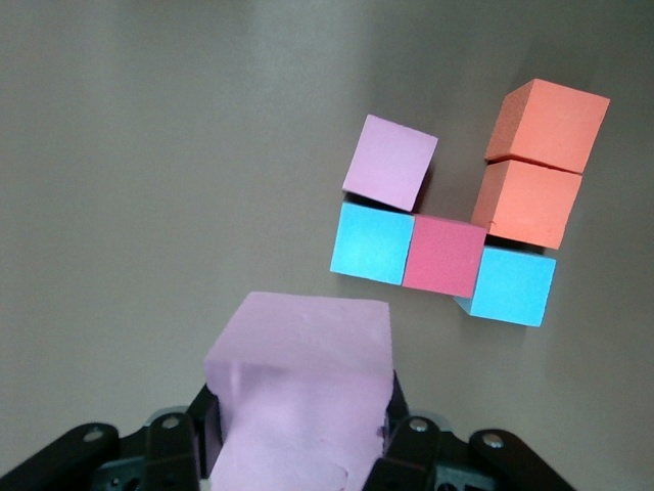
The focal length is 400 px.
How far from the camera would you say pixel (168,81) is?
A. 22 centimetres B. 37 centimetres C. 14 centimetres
B
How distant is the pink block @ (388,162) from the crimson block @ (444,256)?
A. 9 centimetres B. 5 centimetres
A
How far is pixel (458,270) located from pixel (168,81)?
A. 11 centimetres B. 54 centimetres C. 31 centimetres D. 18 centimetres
C
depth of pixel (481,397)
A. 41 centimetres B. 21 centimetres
A
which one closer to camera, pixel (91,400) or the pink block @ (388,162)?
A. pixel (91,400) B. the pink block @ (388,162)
B
